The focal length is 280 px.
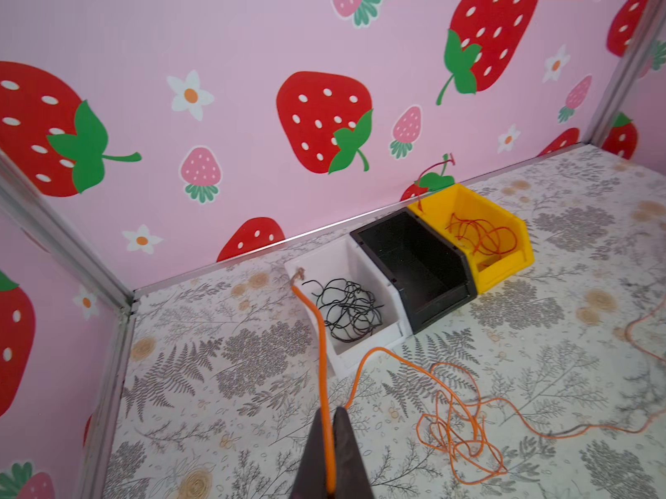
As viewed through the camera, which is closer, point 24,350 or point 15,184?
point 24,350

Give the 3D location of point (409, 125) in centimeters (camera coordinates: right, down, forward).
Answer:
(15.7, -23.5, 58.1)

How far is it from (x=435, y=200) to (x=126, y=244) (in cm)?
58.6

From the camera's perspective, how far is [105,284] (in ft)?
1.742

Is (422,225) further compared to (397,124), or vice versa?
(397,124)

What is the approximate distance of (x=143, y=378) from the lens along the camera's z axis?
428 mm

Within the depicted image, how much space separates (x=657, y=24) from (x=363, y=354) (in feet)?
2.863

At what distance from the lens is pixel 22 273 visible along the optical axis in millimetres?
400

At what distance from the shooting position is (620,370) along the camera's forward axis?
0.352m

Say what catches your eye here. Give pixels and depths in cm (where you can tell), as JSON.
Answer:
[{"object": "yellow bin", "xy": [505, 269], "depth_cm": 43.8}, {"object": "frame rail", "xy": [31, 207], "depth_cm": 42.1}, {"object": "orange cable", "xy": [322, 345]}, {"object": "white bin", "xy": [351, 359], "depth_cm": 36.6}]

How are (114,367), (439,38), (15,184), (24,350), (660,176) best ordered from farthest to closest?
(660,176) > (439,38) > (114,367) > (15,184) > (24,350)

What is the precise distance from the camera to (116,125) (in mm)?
422

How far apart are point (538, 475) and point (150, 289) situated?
683mm

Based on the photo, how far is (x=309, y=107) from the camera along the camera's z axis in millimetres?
498

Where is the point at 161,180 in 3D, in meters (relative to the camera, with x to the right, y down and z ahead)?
(-0.295, -0.110, 0.487)

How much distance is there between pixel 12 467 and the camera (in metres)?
0.305

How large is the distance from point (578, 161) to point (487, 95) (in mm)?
291

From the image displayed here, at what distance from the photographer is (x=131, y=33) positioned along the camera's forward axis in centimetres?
37.4
